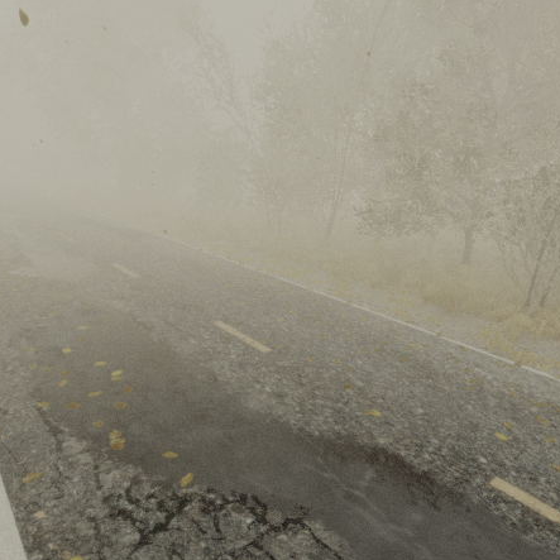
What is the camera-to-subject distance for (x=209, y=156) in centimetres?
2524

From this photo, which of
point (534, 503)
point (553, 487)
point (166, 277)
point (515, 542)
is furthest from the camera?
point (166, 277)

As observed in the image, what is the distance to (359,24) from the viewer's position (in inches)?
542

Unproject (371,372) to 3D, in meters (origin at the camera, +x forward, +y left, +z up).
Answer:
(5.90, -1.35, -1.38)

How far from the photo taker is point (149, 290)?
8944 millimetres

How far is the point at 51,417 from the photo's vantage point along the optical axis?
14.5ft

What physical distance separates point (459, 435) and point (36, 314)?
702 cm

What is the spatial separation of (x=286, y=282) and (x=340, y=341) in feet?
14.0

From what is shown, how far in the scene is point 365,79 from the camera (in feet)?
53.8

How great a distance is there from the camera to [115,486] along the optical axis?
352 cm

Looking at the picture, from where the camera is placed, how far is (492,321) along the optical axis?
969 centimetres

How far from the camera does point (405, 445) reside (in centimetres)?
423

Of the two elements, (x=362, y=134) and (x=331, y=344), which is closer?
(x=331, y=344)

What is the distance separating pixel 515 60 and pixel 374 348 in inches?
520

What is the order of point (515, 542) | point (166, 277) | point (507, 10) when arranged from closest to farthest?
point (515, 542), point (166, 277), point (507, 10)

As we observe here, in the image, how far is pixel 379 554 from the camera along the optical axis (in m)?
2.95

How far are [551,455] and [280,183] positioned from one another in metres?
16.6

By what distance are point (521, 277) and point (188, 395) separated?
13.9m

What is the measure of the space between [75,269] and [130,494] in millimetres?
7922

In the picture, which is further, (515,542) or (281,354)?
(281,354)

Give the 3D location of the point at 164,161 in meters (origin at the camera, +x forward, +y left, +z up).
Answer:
(30.34, 8.36, 8.58)

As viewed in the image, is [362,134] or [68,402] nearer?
[68,402]
